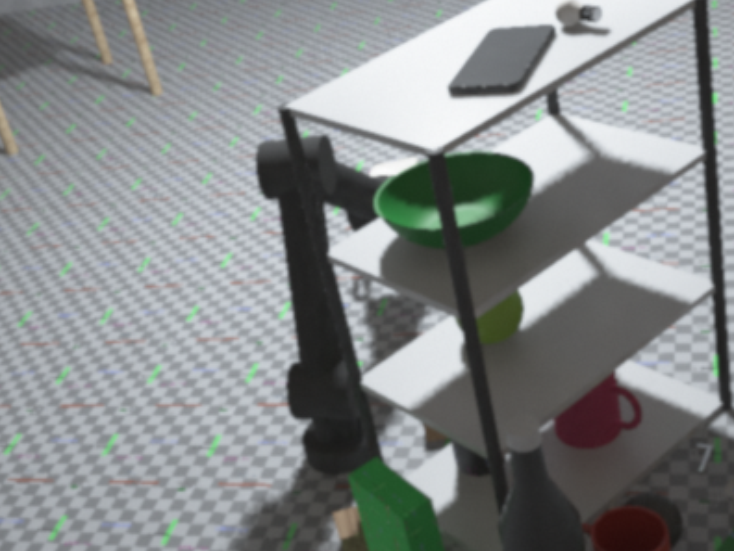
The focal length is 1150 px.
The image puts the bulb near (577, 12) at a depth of 115 cm.
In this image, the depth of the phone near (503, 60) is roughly 111 cm.
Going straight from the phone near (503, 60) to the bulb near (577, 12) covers 10 cm.
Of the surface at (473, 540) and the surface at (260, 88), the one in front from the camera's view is the surface at (473, 540).
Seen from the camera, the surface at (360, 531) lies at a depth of 131 cm.
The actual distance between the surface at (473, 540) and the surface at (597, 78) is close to 129 cm.
